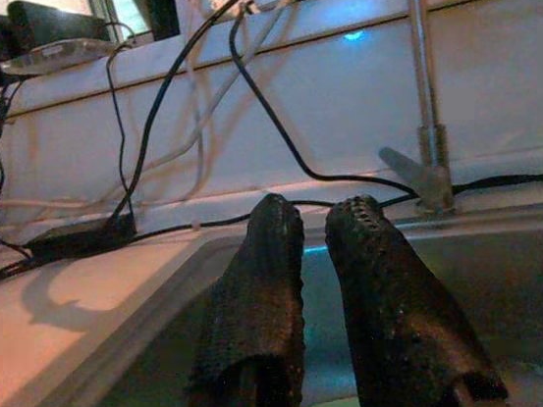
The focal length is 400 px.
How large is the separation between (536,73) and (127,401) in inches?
17.84

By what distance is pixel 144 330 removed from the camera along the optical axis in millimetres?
319

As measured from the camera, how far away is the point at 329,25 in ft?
1.298

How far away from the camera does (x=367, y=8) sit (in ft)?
1.245

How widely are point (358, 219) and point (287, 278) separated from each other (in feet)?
0.089

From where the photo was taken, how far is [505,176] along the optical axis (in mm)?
408

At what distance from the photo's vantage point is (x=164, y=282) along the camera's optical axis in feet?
1.288

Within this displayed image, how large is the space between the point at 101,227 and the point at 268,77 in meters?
0.293

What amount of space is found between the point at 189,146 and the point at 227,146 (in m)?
0.062

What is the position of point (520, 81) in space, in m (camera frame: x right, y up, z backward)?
(0.246, 0.120, -0.377)

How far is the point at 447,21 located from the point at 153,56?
32.1 centimetres

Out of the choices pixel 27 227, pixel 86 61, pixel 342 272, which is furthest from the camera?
pixel 27 227

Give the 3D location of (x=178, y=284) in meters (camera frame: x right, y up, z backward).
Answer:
(-0.089, -0.078, -0.382)

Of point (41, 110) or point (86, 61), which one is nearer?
point (86, 61)

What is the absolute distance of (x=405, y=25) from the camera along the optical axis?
38.7 centimetres

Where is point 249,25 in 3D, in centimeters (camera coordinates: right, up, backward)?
(-2.3, 18.6, -40.7)

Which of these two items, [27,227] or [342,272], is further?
[27,227]

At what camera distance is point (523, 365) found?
0.365m

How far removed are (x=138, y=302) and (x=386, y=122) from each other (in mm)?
304

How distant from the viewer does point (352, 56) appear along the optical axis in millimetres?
408

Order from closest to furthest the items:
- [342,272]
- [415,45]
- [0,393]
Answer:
[342,272], [0,393], [415,45]

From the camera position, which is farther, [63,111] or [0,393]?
[63,111]

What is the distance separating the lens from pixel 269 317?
6.2 centimetres
